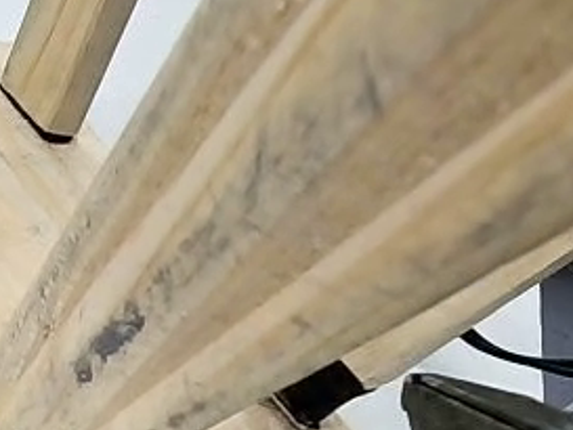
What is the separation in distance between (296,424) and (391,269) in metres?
0.15

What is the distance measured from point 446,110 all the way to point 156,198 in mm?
43

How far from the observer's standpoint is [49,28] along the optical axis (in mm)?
243

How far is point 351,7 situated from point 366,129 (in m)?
0.01

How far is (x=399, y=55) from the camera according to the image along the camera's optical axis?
0.07m

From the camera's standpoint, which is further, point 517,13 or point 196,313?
point 196,313

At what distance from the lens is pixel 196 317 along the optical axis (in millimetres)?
94

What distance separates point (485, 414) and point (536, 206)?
2.5 centimetres

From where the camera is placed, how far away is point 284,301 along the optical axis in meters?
0.09

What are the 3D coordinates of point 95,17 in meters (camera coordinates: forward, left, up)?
(0.235, 0.067, 0.067)

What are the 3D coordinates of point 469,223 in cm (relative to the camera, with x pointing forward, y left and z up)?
(7.3, -1.9, -0.1)

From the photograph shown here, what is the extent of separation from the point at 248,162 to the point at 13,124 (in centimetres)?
19.5

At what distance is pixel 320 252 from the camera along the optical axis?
8.1cm

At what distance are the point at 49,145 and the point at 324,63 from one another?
201 mm

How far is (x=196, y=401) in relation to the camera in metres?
0.10

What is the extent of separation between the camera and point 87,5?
23.4cm

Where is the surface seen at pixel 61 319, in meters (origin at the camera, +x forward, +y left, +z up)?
(0.113, 0.042, -0.019)

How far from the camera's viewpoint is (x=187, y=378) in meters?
0.10

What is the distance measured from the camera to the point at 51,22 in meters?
0.24
